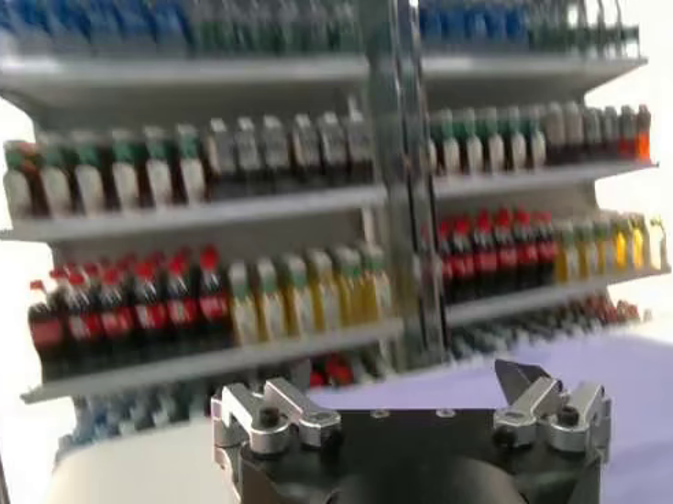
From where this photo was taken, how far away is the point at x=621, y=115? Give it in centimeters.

103.5 centimeters.

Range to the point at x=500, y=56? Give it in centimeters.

97.7 centimeters.

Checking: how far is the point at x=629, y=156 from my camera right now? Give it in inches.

41.8 inches.

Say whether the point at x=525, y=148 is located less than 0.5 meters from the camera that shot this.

No.

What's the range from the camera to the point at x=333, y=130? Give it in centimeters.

89.6 centimeters.

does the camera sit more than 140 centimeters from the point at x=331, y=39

No.

